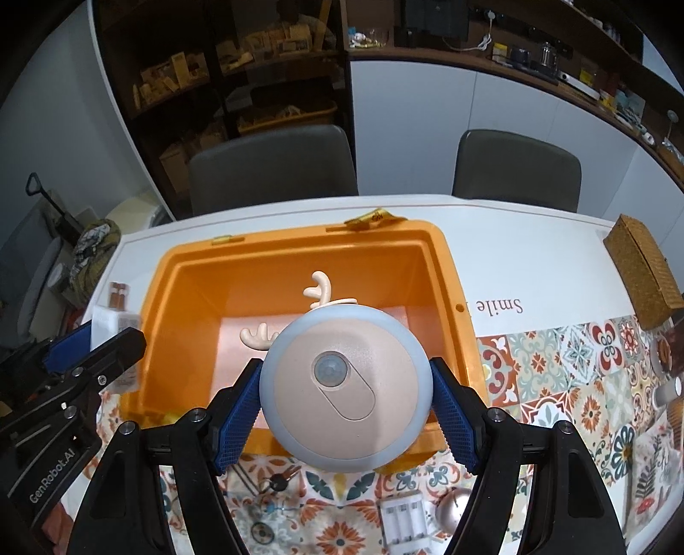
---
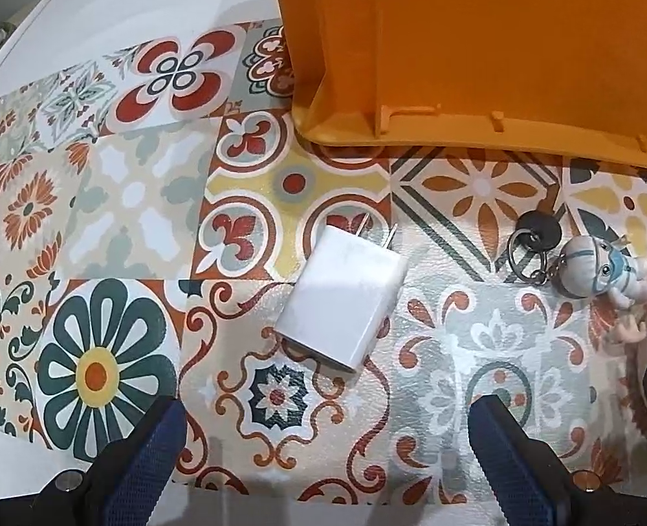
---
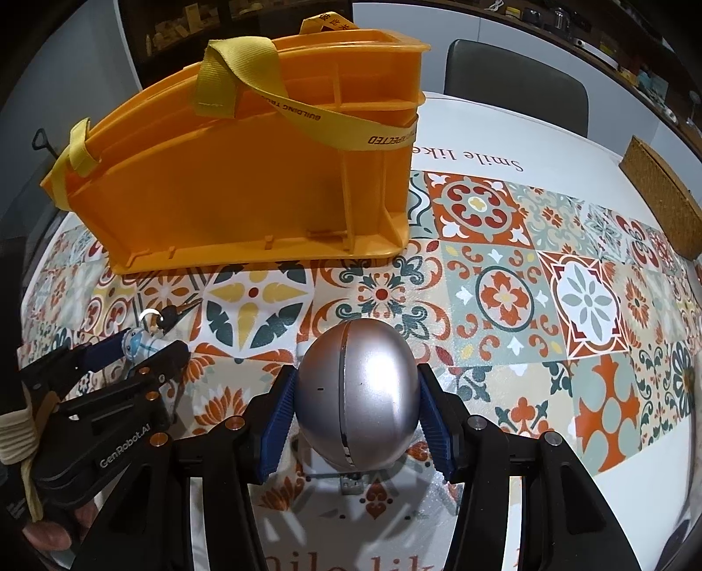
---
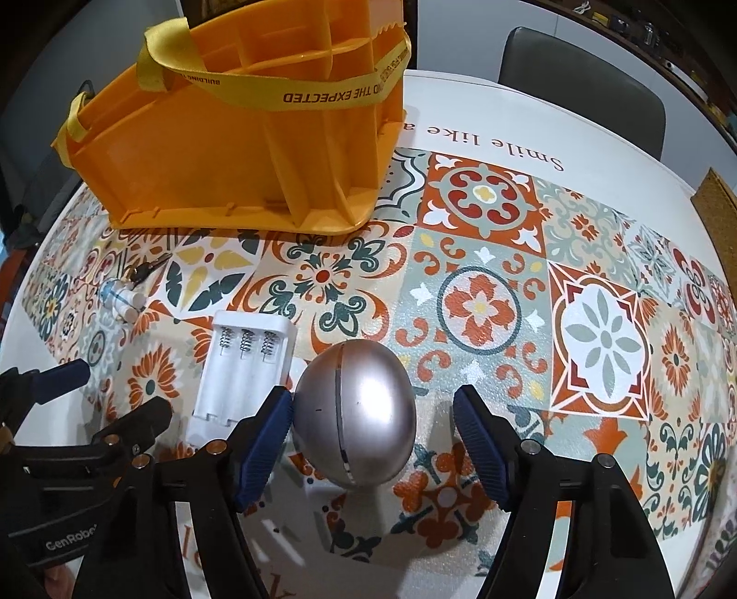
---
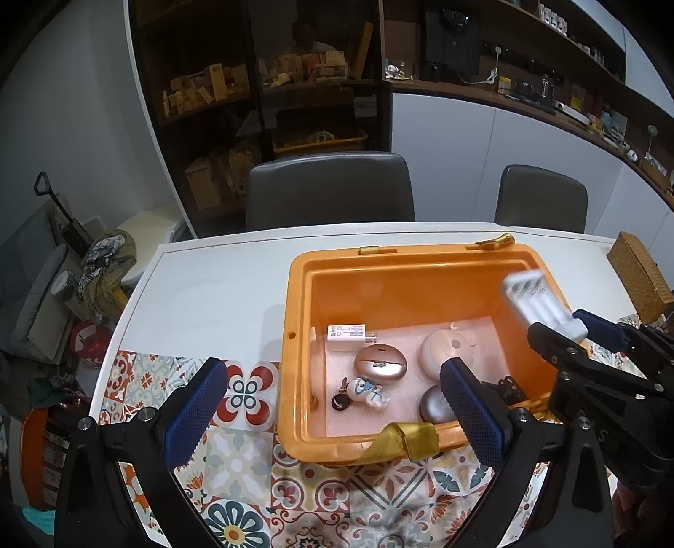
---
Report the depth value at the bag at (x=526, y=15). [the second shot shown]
The camera is 11.2 cm from the bag at (x=526, y=15).
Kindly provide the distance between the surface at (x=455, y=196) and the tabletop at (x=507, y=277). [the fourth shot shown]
They're about 7.6 cm apart.
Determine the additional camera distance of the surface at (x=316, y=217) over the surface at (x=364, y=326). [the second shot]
Depth difference is 4.3 cm.
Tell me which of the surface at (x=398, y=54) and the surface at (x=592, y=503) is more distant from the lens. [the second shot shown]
It's the surface at (x=398, y=54).
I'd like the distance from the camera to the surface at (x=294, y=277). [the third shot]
19.4 cm.
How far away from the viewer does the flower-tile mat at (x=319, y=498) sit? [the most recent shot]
Roughly 22.4 cm from the viewpoint.
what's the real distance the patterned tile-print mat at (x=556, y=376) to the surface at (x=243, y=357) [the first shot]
My estimate is 43.9 cm.
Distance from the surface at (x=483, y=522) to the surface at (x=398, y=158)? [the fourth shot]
They're about 26.3 cm apart.
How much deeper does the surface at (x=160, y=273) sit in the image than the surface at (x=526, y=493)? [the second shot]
The surface at (x=160, y=273) sits 11.4 cm further back.
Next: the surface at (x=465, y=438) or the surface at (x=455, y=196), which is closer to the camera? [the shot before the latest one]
That would be the surface at (x=465, y=438).
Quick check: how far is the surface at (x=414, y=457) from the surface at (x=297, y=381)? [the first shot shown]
I'd say 10.7 cm.
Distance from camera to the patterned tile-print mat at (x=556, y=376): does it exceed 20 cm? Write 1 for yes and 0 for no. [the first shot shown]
1
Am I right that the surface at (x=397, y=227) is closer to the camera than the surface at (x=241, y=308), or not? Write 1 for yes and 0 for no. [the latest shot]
0
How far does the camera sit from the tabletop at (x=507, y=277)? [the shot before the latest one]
It's roughly 16.0 cm from the lens.
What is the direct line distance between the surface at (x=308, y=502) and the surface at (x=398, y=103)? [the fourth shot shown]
Close to 30.5 cm.
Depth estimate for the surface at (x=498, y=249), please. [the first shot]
The surface at (x=498, y=249) sits about 40.5 cm away.
